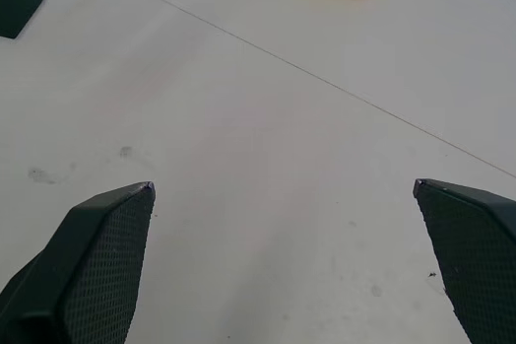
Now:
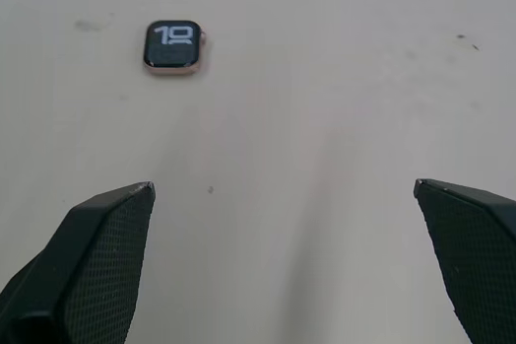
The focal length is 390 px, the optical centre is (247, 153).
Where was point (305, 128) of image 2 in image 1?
out of view
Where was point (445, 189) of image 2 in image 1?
on the gripper
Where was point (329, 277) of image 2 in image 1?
out of view
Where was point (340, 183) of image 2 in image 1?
out of view
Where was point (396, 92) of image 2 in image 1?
[354, 333]
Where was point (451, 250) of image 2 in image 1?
on the gripper
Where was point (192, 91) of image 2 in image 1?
hidden
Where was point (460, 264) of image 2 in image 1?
on the gripper
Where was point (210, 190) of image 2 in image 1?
out of view
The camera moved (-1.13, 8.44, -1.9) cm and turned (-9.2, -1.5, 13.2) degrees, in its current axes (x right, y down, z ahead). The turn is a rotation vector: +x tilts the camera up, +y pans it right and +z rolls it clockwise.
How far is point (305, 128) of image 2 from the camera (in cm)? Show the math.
In image 1: out of view, so can't triangulate
Depth by eye ≈ 22.3 cm
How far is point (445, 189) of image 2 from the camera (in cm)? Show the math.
In image 1: it moves with the camera, so can't triangulate
Depth by eye ≈ 8.8 cm
